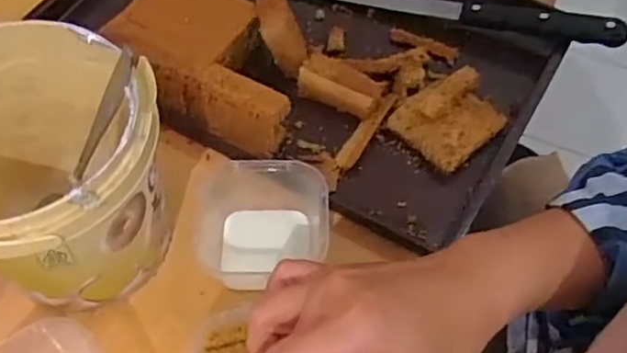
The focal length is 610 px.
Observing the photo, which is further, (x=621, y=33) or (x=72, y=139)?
(x=621, y=33)

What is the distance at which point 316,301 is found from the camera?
264 mm

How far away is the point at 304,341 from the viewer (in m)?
0.250

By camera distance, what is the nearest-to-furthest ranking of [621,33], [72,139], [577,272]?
[577,272] < [72,139] < [621,33]

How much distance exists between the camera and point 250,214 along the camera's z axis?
0.399 m

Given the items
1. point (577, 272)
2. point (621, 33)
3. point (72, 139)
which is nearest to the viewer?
point (577, 272)

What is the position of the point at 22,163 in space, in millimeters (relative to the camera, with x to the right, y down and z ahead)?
(-187, -7, 396)

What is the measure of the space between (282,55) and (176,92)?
8.0 cm

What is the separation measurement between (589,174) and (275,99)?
199 millimetres

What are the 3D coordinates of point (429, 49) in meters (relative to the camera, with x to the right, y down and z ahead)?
(0.089, -0.096, 0.474)

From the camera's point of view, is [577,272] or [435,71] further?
[435,71]

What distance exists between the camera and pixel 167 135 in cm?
44.2

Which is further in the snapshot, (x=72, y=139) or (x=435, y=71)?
(x=435, y=71)

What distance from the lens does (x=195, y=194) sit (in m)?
0.418

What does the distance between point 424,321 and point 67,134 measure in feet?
0.857

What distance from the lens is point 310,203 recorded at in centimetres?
40.8

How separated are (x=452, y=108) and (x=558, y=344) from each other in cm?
17.1

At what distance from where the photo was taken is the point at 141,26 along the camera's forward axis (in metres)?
0.441

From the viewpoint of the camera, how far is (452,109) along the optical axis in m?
0.428

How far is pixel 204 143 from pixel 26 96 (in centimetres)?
11.6

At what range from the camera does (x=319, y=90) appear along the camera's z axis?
442 millimetres

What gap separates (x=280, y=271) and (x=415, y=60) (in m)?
0.225

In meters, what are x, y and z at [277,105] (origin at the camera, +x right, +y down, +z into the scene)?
(-0.023, -0.045, 0.403)
